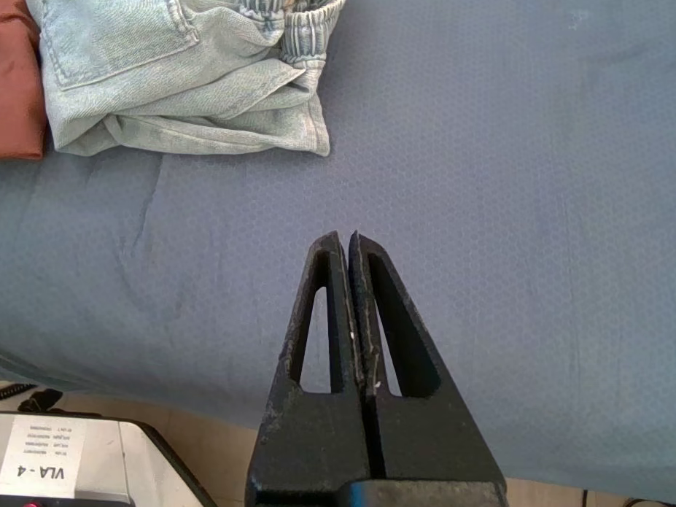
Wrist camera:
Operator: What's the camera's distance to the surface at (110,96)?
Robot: roughly 41.8 centimetres
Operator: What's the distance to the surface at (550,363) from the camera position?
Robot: roughly 47.7 centimetres
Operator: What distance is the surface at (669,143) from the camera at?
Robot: roughly 57.0 centimetres
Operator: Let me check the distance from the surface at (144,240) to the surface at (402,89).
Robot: roughly 34.3 centimetres
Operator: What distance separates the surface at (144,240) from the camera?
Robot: roughly 47.1 centimetres
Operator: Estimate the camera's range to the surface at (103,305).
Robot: roughly 46.0 centimetres
